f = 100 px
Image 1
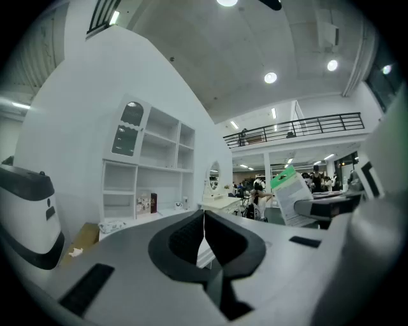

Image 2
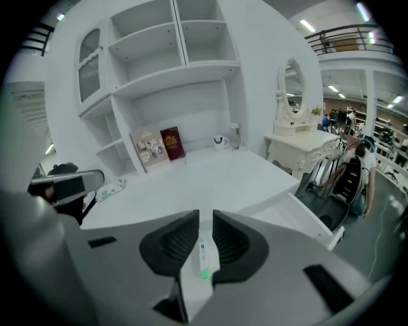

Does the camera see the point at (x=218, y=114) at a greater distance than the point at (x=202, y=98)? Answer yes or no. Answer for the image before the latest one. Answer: Yes
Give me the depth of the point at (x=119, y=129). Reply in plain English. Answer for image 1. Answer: The depth at the point at (x=119, y=129) is 0.65 m.
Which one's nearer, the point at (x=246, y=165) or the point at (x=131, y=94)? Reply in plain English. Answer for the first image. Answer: Of the point at (x=131, y=94) and the point at (x=246, y=165), the one nearer the lens is the point at (x=131, y=94).
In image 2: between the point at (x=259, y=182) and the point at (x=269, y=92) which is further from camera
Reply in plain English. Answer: Of the two, the point at (x=259, y=182) and the point at (x=269, y=92), the farther is the point at (x=269, y=92).
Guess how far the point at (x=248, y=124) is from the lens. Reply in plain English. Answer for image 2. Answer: The picture puts the point at (x=248, y=124) at a depth of 0.53 m.
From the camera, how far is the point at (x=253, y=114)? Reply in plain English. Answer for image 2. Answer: The range from the camera to the point at (x=253, y=114) is 0.76 m.
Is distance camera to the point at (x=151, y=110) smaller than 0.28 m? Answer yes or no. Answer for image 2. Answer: No
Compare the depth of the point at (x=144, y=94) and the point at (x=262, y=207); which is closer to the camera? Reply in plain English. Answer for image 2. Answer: For the point at (x=144, y=94) versus the point at (x=262, y=207), closer to the camera is the point at (x=262, y=207).
